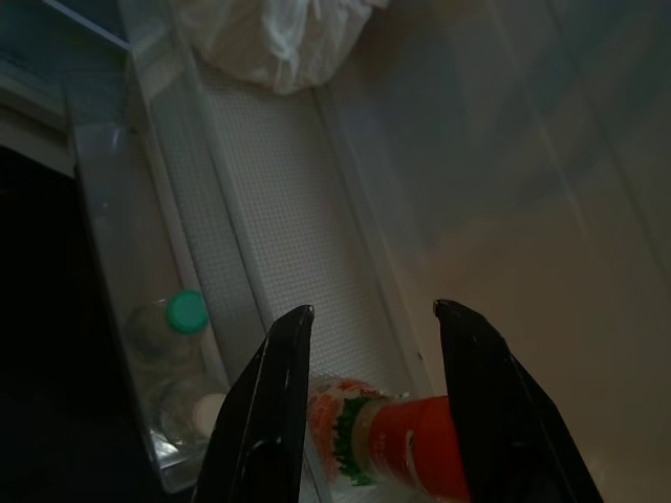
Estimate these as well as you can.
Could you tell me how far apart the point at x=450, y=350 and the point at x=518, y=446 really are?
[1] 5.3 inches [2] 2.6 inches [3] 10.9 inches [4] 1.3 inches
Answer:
[4]
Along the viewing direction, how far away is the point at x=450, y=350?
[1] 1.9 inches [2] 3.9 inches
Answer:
[2]
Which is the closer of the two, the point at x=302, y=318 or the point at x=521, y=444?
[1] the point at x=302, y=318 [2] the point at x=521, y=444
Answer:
[2]
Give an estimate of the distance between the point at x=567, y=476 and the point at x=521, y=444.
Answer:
0.3 inches
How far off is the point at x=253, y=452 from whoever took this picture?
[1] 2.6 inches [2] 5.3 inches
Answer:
[1]
